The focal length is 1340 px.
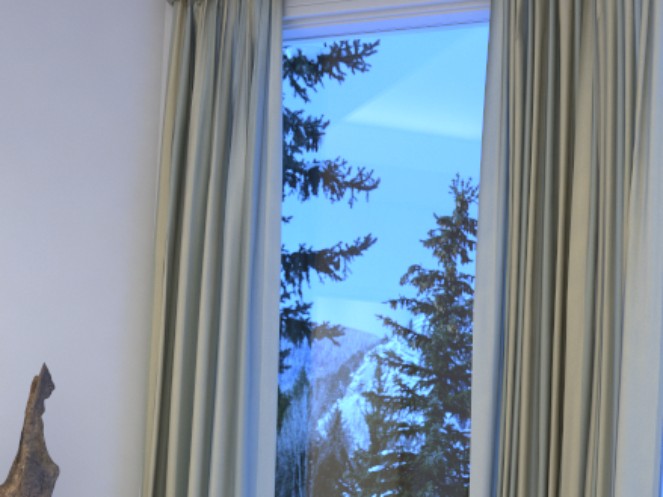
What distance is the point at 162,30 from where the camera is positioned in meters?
3.70

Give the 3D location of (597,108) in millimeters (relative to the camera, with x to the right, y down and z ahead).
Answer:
(579, -303, 2948)

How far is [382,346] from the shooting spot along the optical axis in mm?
3327

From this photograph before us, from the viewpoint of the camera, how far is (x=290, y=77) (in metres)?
3.58

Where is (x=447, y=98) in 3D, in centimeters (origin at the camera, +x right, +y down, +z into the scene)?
(29, -36, 335)

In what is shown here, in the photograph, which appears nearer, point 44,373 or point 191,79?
point 44,373

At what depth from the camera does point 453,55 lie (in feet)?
11.0

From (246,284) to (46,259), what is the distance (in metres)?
0.56

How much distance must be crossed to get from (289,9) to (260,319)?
79cm

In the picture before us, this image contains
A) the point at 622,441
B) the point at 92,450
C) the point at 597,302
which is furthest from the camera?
the point at 92,450

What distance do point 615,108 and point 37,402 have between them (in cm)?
153

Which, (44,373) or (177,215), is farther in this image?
(177,215)

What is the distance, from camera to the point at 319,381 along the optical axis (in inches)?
134

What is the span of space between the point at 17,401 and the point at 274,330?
0.69m

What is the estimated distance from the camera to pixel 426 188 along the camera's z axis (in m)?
3.34

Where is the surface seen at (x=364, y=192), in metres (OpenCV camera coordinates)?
(0.08, -0.14, 3.42)

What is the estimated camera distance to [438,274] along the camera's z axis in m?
3.28

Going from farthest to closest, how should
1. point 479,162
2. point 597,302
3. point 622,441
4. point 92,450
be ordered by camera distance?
point 92,450
point 479,162
point 597,302
point 622,441

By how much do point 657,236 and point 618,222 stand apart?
0.14 m

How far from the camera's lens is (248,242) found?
11.1 feet

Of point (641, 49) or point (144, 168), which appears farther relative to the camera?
point (144, 168)

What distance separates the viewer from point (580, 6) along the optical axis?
3062 millimetres

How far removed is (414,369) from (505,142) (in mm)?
591
